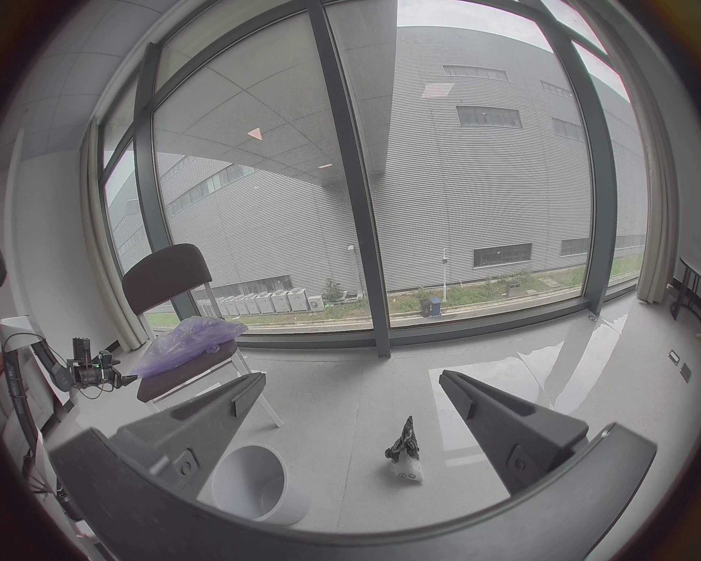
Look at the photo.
The camera depth at pixel (215,189) is 92 cm.
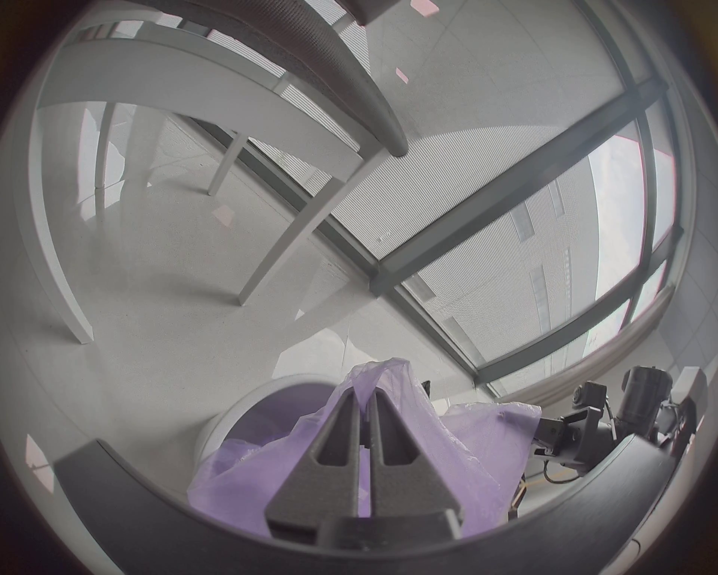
The camera depth at pixel (404,208) is 80 cm.
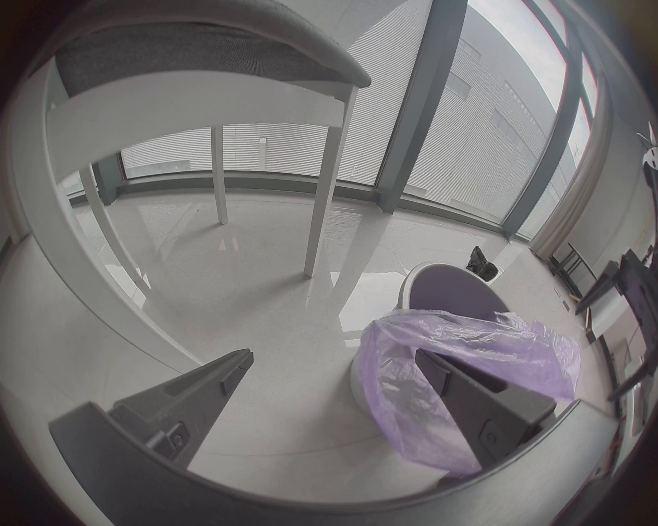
The camera depth at pixel (182,247) is 44 cm.
